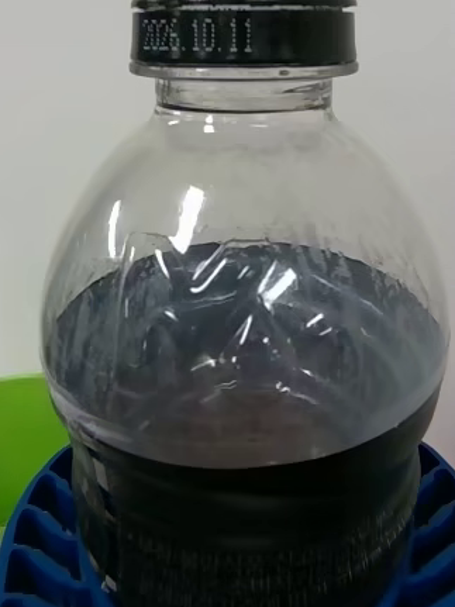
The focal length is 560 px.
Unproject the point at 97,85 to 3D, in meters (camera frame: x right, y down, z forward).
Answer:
(-0.073, -0.124, 0.306)

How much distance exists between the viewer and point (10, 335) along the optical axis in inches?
18.92

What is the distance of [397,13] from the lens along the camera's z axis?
232mm

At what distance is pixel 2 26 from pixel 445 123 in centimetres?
26.8

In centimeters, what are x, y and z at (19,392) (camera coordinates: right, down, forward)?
(-15.5, 6.6, 42.2)

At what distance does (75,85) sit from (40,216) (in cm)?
10.5

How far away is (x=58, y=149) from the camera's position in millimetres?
345

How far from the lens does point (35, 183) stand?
372 mm

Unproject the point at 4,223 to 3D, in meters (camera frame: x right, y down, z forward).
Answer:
(-0.167, -0.061, 0.415)

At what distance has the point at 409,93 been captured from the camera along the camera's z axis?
0.244 m

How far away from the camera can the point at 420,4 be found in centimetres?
22.7

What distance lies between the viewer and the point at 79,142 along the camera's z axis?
33.2 cm

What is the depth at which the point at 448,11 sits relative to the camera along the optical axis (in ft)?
0.737

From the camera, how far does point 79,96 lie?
0.316 m

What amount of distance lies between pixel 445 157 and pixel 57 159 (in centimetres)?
23.4
